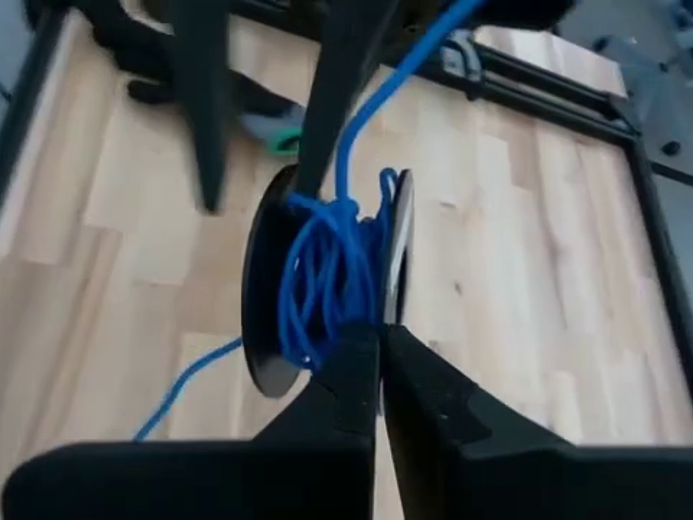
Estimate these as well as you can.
The spot at pixel <6, 449> has a depth from the camera of 286 millimetres.
The spot at pixel <149, 409> has a depth from the camera of 327 millimetres.
The spot at pixel <277, 309> has a depth from the camera of 128 millimetres.
The spot at pixel <527, 91> has a depth from the camera of 625 millimetres.
The spot at pixel <61, 354> has a depth from the camera of 317 millimetres.
The spot at pixel <61, 210> has a depth from the camera of 351 millimetres.
The distance of the spot at pixel <149, 409> from the spot at pixel <527, 91> is about 586 millimetres.
